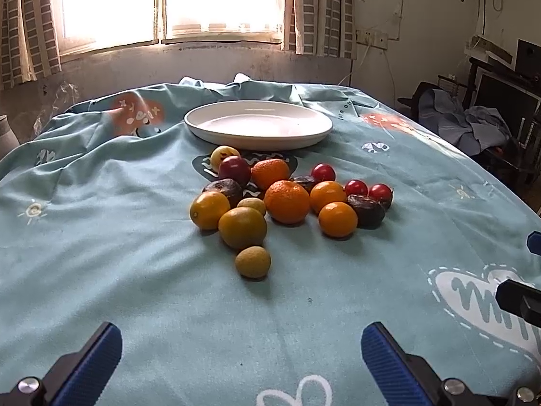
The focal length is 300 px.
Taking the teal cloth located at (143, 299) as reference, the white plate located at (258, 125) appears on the right side in the photo.
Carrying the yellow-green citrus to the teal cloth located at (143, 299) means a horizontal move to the left in the frame.
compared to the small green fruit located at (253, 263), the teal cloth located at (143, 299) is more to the left in this shot.
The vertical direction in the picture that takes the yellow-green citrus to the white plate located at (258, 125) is up.
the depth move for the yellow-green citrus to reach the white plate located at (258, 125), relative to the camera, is farther
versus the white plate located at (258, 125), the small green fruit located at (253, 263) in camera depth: closer
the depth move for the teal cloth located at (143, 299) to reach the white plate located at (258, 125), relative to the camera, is farther
